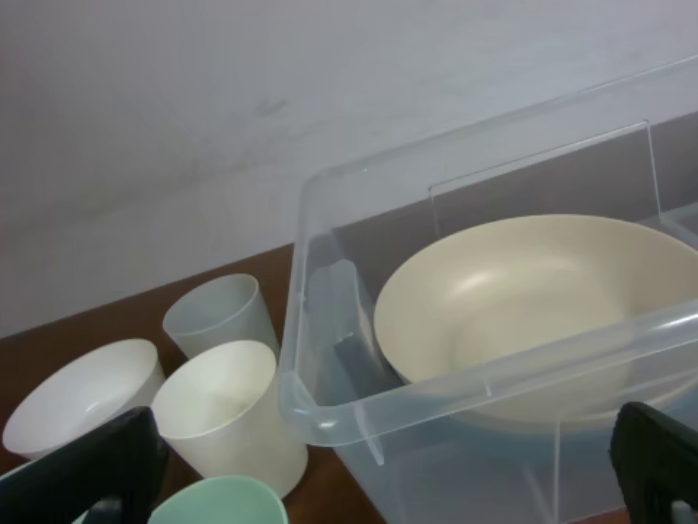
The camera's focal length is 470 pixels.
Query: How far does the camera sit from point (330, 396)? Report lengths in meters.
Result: Looks like 0.198 m.
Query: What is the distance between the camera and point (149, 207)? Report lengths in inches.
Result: Depth: 24.1 in.
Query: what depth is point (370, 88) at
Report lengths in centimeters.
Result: Maybe 56.2 cm.
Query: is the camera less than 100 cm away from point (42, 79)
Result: Yes.
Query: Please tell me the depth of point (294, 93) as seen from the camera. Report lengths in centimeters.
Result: About 56.1 cm from the camera.
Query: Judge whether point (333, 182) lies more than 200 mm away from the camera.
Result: Yes.
